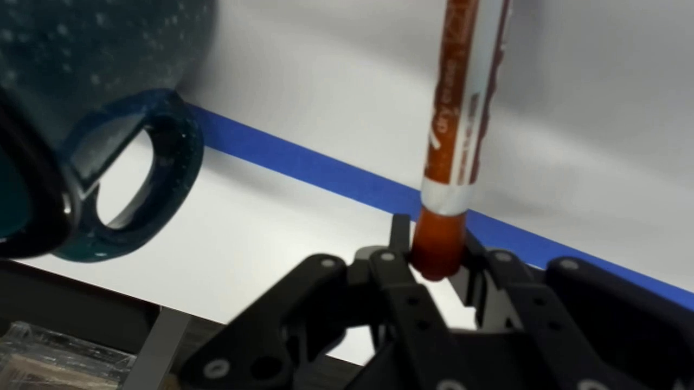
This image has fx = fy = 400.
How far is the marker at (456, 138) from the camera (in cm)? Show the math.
Real size ≈ 1.7 cm
Edge pixels: (429, 134), (482, 142)
Size in the image = √((482 - 429)² + (142 - 134)²) = 54 px
Distance = focal length · real size / size in the image = 400 · 1.7 / 54 = 12.6 cm
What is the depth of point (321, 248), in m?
0.24
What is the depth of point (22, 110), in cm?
7.5
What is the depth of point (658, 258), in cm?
19.5
